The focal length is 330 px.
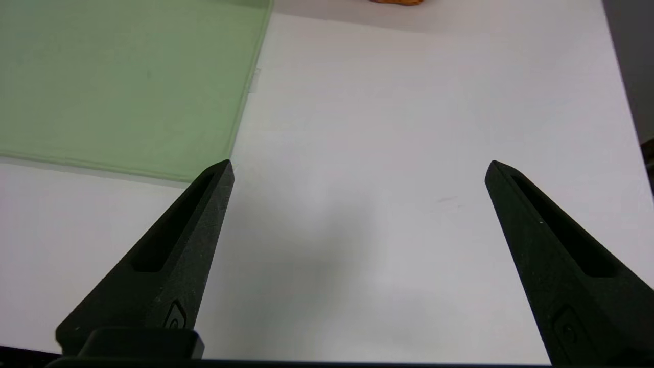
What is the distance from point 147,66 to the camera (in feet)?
1.095

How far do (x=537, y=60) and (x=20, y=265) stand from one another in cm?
52.6

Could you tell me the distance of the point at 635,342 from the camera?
6.1 centimetres

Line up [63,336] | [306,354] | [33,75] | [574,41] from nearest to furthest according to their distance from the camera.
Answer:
[63,336] → [306,354] → [33,75] → [574,41]

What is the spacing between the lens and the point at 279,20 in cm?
36.7

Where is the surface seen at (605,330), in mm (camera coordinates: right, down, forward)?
(53, 28, 63)

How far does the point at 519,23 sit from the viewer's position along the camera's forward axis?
1.260 feet

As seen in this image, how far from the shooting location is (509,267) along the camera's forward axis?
27.8cm

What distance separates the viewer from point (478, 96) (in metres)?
0.341

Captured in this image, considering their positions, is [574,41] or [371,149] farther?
[574,41]

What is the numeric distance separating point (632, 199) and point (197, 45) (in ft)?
1.484

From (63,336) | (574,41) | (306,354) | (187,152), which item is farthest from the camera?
(574,41)

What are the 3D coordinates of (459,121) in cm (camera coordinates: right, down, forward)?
(12.9, -6.4, 32.9)

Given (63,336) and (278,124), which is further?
(278,124)

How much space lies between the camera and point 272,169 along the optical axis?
30.1 cm

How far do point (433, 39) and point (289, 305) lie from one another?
1.037 ft

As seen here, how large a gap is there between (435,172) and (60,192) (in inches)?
13.08

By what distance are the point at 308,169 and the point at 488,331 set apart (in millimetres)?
199

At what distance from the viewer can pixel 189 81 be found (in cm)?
33.0

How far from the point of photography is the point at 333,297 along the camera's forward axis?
10.36 inches

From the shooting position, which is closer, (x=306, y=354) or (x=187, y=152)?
(x=306, y=354)

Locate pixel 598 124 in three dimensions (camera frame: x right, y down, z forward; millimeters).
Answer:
(274, -63, 336)

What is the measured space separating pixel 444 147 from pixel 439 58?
110 millimetres
